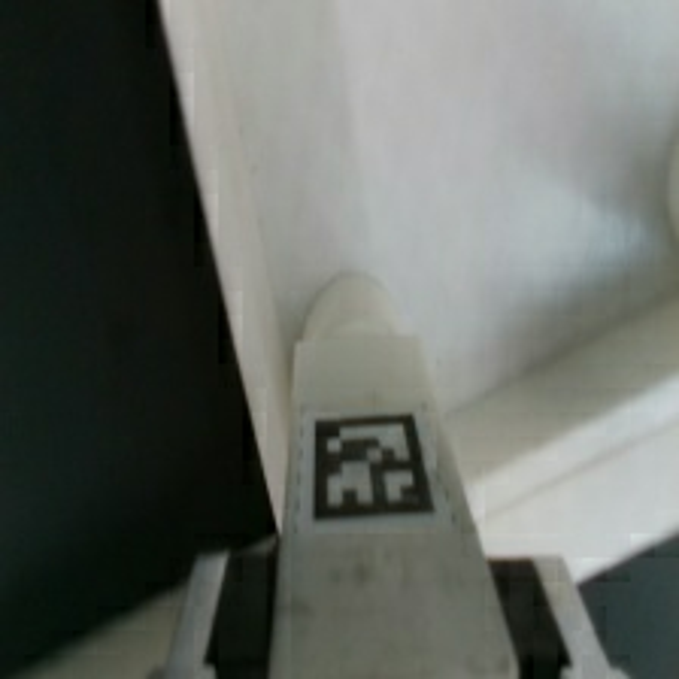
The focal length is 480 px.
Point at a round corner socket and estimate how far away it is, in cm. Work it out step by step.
Location: (353, 301)
Endpoints: (314, 308), (389, 301)
Size in pixels = sqrt((389 - 314)^2 + (308 - 301)^2) = 75 px
Physical size: about 2.2 cm
Distance = focal length * physical size / size in pixels = 480 * 2.2 / 75 = 14.1 cm
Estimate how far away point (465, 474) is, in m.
0.130
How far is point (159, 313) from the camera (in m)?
0.143
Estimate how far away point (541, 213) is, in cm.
14.1
